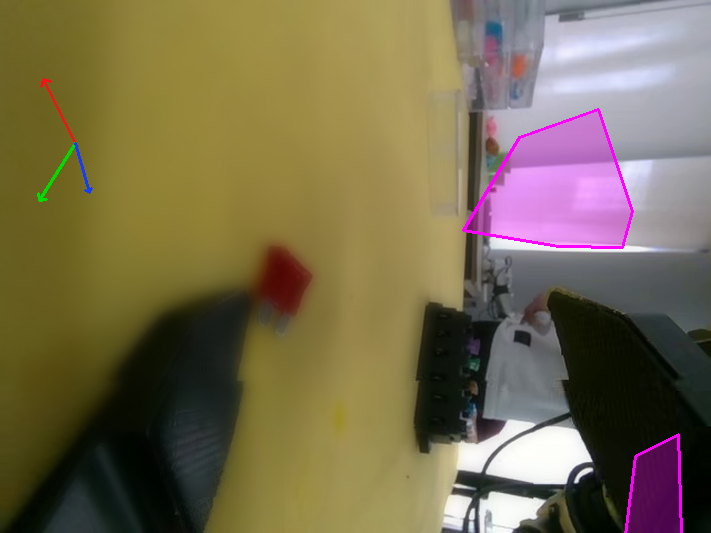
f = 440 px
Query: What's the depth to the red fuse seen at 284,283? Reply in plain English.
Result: Looking through the camera, the red fuse seen at 284,283 is about 11.1 centimetres away.
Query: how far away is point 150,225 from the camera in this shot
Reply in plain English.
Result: Seen from the camera, point 150,225 lies at a depth of 7.4 centimetres.
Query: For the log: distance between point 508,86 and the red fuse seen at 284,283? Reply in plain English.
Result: The straight-line distance between point 508,86 and the red fuse seen at 284,283 is 68.9 centimetres.
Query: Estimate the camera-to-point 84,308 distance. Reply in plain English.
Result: Looking through the camera, point 84,308 is about 6.3 centimetres away.
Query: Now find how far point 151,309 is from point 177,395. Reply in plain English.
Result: Point 177,395 and point 151,309 are 1.9 centimetres apart.
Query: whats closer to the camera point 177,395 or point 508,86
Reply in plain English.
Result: Measured from the camera, the closer of point 177,395 and point 508,86 is point 177,395.
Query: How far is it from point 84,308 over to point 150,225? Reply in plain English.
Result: The 3D distance between point 84,308 and point 150,225 comes to 1.8 centimetres.
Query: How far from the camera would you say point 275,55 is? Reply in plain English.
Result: Looking through the camera, point 275,55 is about 11.1 centimetres away.
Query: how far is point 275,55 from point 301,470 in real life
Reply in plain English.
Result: Measured in 3D, the distance from point 301,470 to point 275,55 is 11.7 centimetres.
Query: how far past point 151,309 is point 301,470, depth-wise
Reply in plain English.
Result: Behind point 151,309, at a greater camera distance, sits point 301,470, by 5.6 centimetres.
